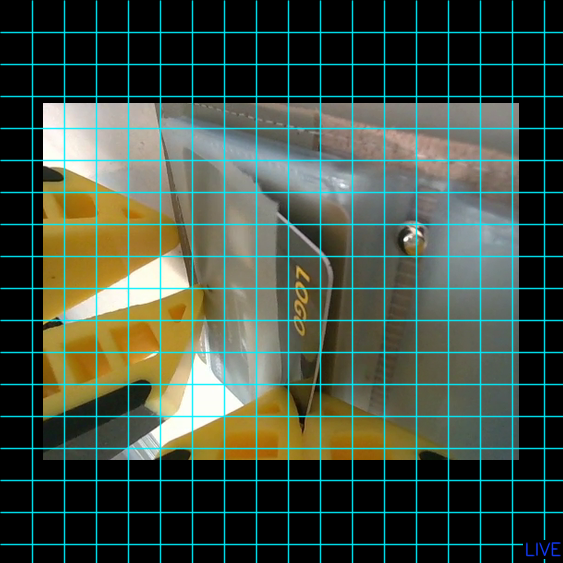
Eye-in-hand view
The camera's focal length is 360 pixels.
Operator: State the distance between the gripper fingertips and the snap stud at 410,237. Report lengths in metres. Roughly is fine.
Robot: 0.05
